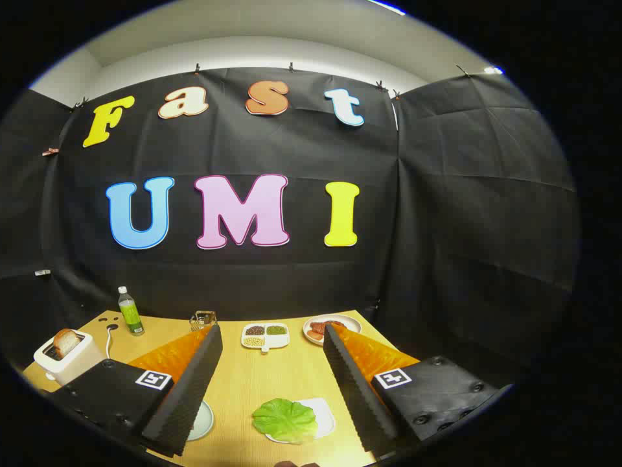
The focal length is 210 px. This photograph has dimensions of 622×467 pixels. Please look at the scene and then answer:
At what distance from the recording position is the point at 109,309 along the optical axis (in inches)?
23.50

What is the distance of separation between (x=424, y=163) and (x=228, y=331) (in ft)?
3.758

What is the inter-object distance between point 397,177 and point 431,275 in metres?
0.561

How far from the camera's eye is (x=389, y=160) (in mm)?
970

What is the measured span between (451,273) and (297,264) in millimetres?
655

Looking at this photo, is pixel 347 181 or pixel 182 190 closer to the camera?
pixel 182 190

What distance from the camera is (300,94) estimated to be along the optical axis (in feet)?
2.744

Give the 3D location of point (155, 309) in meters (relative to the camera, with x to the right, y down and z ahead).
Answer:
(-0.658, 0.377, 0.676)

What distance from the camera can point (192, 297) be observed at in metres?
0.731

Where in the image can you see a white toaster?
(67, 363)

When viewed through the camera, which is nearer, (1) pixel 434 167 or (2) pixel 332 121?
(1) pixel 434 167

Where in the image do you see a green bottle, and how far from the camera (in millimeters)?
(130,312), 474 millimeters

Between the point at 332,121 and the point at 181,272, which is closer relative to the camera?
the point at 181,272

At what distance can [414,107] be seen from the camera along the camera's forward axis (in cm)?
82.9

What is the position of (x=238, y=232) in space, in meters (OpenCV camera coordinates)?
(-0.273, -0.006, 0.774)

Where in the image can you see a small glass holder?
(203, 319)

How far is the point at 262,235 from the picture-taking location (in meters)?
0.801

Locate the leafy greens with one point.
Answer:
(284, 419)

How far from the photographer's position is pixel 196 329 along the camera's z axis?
543 mm

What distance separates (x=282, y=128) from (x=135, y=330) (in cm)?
108.7

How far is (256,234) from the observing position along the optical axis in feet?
2.607

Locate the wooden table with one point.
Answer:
[239,383]

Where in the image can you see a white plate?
(205, 420)
